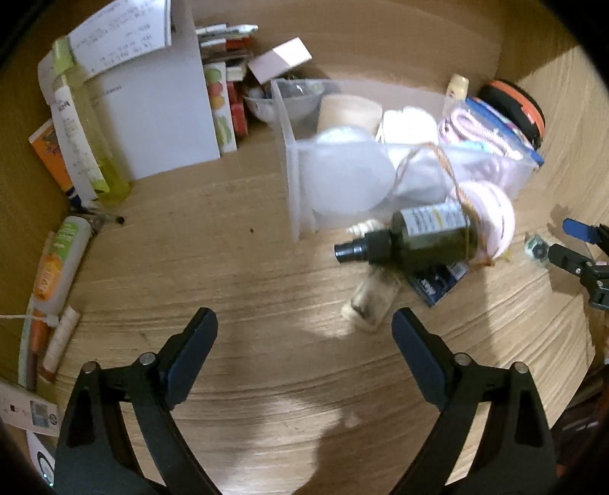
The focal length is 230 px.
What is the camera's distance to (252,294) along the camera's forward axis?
14.7cm

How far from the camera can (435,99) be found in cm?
23.0

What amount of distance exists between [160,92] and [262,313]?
0.756ft

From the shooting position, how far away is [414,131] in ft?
0.511

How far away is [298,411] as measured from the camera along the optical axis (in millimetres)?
103

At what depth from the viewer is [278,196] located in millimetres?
203

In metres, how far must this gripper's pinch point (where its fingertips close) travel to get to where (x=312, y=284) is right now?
0.024

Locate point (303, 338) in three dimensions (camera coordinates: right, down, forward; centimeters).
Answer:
(-0.1, 5.4, 13.0)

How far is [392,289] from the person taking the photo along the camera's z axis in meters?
0.135

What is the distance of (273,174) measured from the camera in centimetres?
22.3

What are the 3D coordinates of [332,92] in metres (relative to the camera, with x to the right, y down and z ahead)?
(0.032, -0.173, 0.222)

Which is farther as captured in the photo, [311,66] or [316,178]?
[311,66]

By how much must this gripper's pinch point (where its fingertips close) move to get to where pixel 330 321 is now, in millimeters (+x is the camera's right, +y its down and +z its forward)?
(16, 11, 5)

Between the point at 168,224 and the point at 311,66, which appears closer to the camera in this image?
the point at 168,224

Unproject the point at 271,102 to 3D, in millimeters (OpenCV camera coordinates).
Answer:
(-37, -162, 226)

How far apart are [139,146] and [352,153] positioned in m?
0.239

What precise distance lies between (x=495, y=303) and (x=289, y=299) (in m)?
0.161

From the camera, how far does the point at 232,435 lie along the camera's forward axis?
0.093 m

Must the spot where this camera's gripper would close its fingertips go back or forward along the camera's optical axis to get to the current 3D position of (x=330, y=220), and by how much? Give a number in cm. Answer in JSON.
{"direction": "forward", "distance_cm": 3.5}

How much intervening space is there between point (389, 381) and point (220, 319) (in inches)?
4.30

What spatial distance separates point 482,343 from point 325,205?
14.9 cm

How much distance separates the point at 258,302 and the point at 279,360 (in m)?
0.040

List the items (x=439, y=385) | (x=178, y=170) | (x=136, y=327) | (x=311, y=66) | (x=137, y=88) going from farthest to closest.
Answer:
(x=311, y=66), (x=178, y=170), (x=137, y=88), (x=136, y=327), (x=439, y=385)

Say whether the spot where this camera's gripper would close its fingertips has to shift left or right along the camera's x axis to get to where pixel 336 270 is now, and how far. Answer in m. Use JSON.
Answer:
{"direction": "right", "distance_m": 0.022}

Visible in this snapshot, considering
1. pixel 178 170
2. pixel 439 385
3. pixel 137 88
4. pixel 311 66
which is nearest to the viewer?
pixel 439 385

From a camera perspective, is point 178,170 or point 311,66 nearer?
point 178,170

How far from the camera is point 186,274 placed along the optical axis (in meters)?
0.155
